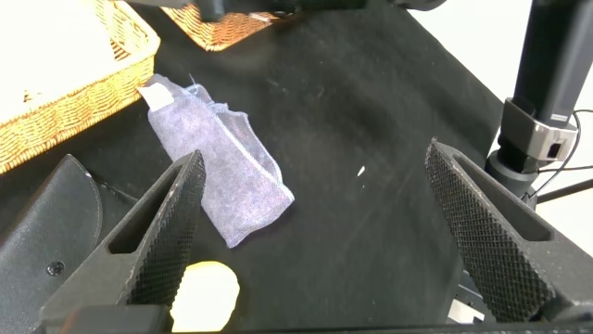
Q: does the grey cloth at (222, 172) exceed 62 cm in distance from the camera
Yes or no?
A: No.
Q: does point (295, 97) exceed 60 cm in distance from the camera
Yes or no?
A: No.
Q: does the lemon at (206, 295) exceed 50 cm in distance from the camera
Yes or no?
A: No.
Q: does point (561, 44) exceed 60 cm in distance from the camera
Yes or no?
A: No.
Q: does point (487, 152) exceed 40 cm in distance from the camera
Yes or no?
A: Yes.
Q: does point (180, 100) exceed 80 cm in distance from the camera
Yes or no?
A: No.
